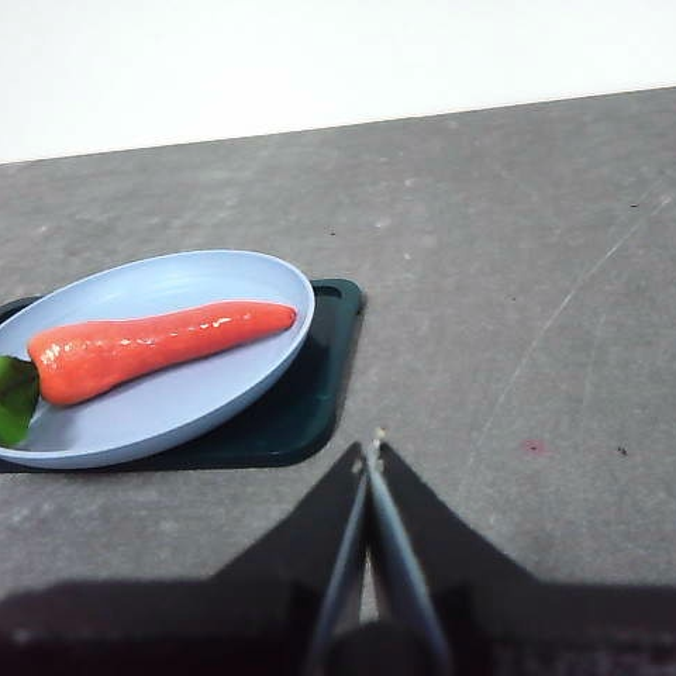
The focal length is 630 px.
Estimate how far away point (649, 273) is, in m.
0.39
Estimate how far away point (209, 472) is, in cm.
30.3
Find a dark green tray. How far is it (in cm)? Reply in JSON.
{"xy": [288, 426], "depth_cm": 31.1}
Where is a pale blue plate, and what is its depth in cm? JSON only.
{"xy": [168, 407], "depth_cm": 33.1}
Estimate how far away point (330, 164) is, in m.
0.64
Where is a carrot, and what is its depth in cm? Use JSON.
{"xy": [86, 358], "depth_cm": 32.6}
